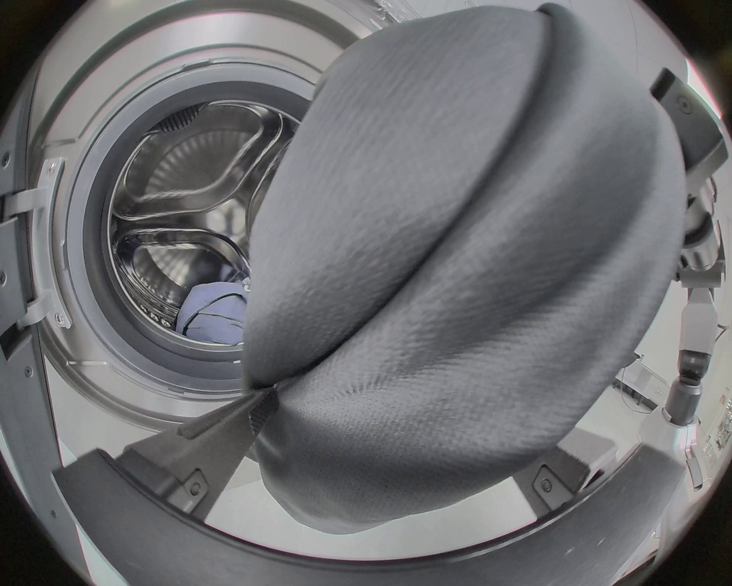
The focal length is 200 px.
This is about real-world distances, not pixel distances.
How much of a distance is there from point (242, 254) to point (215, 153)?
22.0cm

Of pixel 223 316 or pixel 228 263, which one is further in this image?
pixel 228 263

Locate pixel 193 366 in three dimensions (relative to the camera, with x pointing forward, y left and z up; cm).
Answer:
(16.9, 19.4, -8.4)

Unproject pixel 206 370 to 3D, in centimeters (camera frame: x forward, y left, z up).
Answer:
(17.8, 18.2, -8.9)

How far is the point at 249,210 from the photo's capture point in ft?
1.17

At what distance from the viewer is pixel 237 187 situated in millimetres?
317

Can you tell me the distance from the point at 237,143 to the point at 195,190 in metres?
0.13

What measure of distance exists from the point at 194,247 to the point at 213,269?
75 millimetres

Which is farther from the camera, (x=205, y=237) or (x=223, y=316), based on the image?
(x=205, y=237)

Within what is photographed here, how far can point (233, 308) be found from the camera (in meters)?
0.26

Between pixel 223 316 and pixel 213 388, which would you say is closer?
pixel 213 388

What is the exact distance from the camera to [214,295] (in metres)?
0.24

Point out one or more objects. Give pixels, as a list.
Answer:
- cloth [458, 266]

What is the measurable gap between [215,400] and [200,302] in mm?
147

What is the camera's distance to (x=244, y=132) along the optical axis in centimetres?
29.9

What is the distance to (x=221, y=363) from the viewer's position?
20.3 cm

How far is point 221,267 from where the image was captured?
1.305 feet

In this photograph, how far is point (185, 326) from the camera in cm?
22.3
